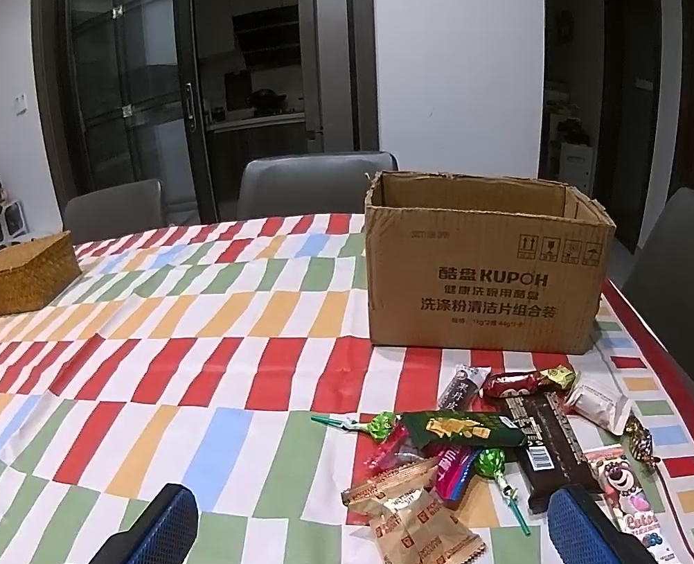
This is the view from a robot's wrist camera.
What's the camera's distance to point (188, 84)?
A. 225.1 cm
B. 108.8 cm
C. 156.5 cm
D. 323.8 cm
C.
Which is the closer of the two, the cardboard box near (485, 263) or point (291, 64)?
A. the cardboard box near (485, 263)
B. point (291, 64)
A.
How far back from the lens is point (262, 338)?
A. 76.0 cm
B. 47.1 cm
B.
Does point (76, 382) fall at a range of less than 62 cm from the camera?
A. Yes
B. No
A.
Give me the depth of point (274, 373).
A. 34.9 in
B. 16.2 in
B.
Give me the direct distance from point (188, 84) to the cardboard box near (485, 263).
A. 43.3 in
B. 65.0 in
B.
